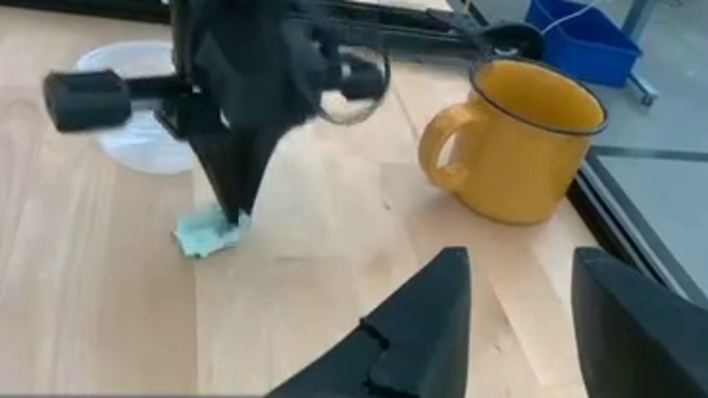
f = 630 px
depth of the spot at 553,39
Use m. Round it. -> 2.74 meters
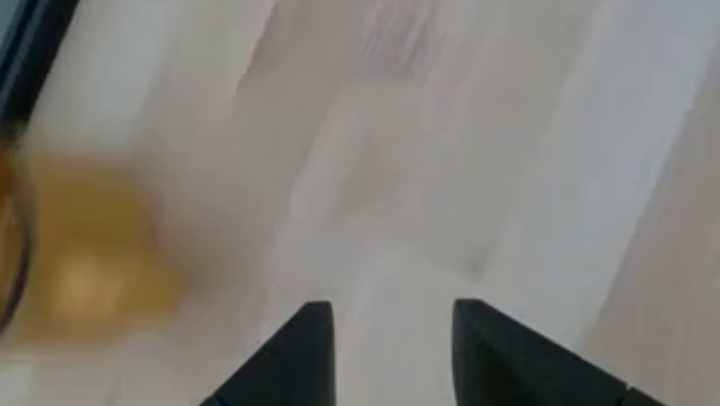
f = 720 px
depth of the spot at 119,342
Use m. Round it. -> 0.35 meters
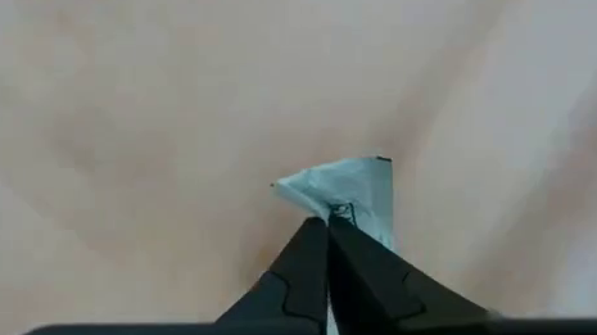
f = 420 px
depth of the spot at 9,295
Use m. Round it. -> 0.14 meters
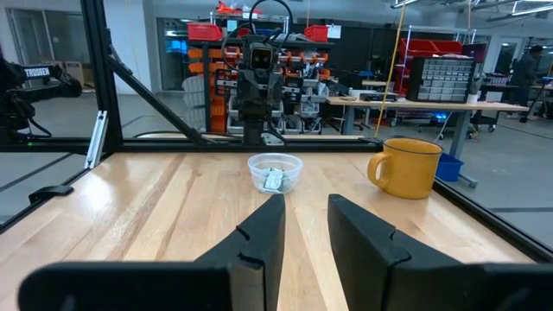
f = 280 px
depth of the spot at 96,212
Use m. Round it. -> 0.44 meters
